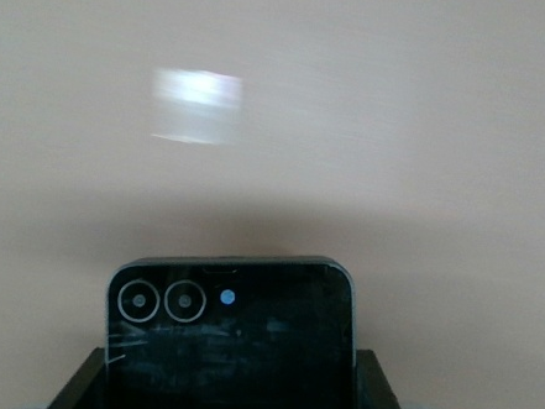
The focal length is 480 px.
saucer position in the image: not visible
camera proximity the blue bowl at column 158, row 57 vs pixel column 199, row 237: not in the image
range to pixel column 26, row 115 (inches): 8.0
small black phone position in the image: column 229, row 378
